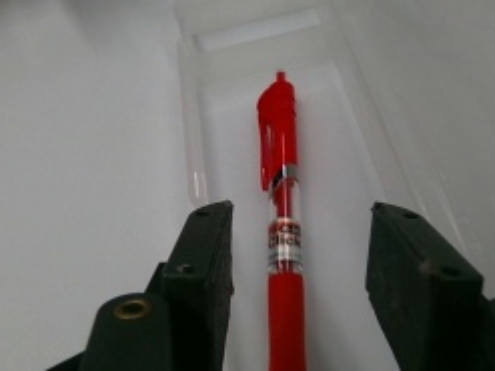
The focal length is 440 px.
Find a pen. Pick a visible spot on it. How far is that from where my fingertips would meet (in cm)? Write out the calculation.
Where the fingertips would meet: pixel (292, 229), depth ≈ 11.2 cm
Pen: pixel (277, 115), depth ≈ 17.4 cm
Forward = object depth - fingertip depth = 17.4 - 11.2 = 6.2 cm
Right of the fingertips ≈ -0.1 cm
Down from the fingertips ≈ -4.2 cm
Straight-line distance = √(forward² + right² + down²) = √(6.2² + (-0.1)² + (-4.2)²) = 7.5 cm
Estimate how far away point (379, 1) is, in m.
0.22
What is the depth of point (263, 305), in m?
0.15
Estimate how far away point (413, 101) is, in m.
0.18
